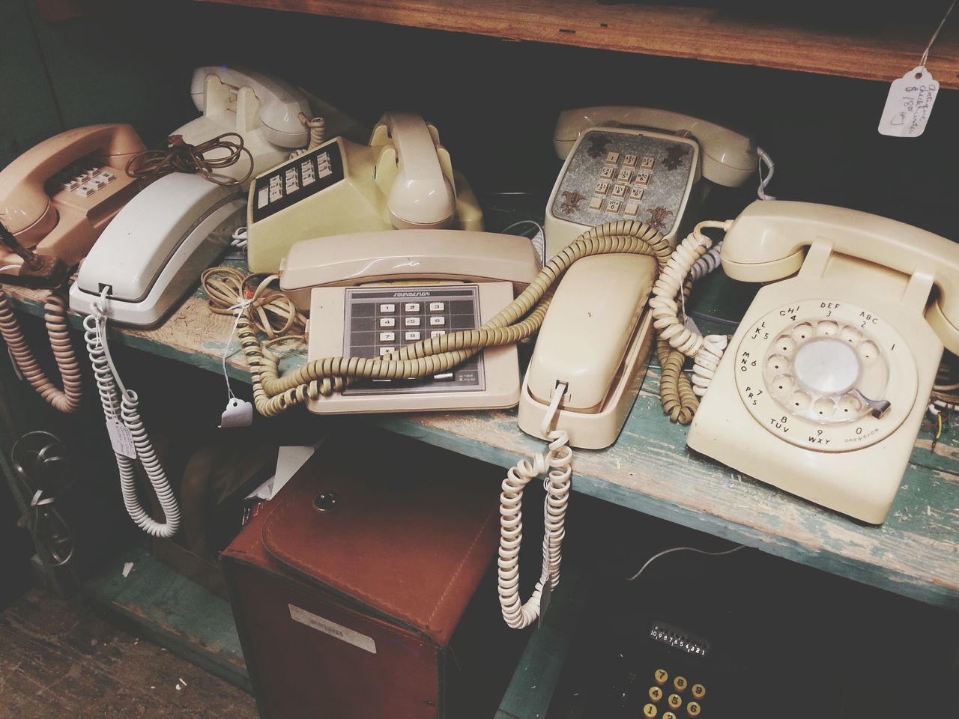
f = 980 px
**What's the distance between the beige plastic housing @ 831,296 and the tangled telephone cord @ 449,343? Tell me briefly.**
Around 29.3 cm, point to point.

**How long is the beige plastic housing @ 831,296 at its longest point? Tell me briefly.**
Best guess, 21.2 cm.

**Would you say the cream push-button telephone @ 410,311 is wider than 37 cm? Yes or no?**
No

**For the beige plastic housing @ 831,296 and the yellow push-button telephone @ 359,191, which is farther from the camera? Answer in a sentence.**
The yellow push-button telephone is further away.

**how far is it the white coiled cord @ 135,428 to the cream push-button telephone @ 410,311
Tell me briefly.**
Around 33.6 cm.

